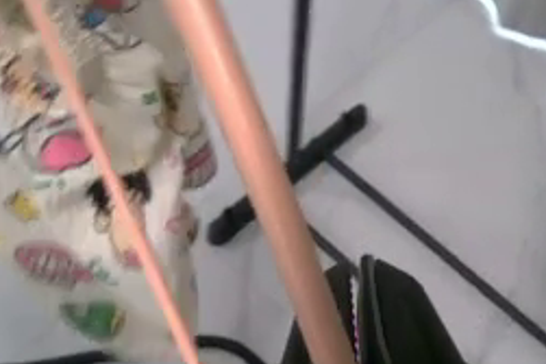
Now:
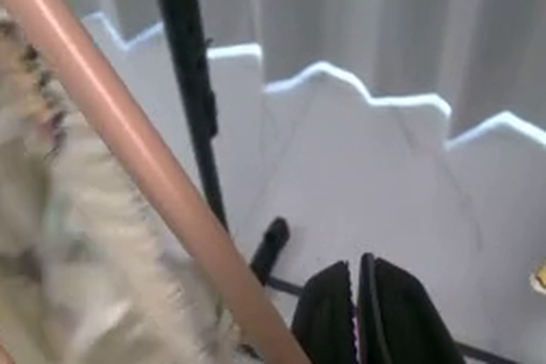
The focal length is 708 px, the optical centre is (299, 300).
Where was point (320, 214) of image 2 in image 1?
[402, 117]
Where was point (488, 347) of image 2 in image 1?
[506, 293]
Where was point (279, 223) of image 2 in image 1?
[360, 109]
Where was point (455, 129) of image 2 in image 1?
out of view
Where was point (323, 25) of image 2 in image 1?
out of view
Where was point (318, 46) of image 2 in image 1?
out of view
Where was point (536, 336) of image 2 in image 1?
out of view
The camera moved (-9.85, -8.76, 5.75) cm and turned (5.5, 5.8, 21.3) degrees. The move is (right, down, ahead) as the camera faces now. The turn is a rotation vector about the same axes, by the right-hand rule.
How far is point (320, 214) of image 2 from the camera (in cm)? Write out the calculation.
Same point in image 1: (402, 117)
Lens distortion: small
Without the rotation = (402, 117) rotated by (-5.5, -5.8, -21.3) degrees = (271, 176)
Shift in x = 271 - 320 = -49 px
Pixels from centre = 271 - 299 = -28 px
Depth = (focal length × move right - pixels from centre × move ahead) / shift = (708 × (-9.85) - (-28) × 5.75) / (-49) = (-6973.8 - (-161)) / (-49) = -6812.8 / (-49) = 139.0 cm
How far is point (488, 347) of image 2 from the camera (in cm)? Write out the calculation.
Same point in image 1: (506, 293)
Lens distortion: small
Without the rotation = (506, 293) rotated by (-5.5, -5.8, -21.3) degrees = (428, 299)
Shift in x = 428 - 488 = -60 px
Pixels from centre = 428 - 299 = 129 px
Depth = (focal length × move right - pixels from centre × move ahead) / shift = (708 × (-9.85) - 129 × 5.75) / (-60) = (-6973.8 - 741.75) / (-60) = -7715.55 / (-60) = 128.6 cm
